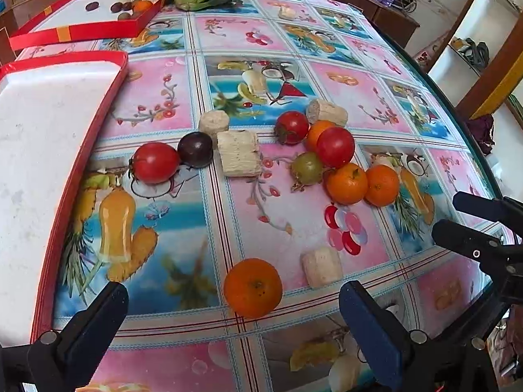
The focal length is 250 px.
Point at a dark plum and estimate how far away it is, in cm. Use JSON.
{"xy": [195, 149], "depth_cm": 17.8}
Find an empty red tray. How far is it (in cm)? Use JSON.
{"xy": [21, 167], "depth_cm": 16.7}
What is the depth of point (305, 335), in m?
0.15
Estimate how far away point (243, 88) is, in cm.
25.1
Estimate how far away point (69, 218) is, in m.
0.15
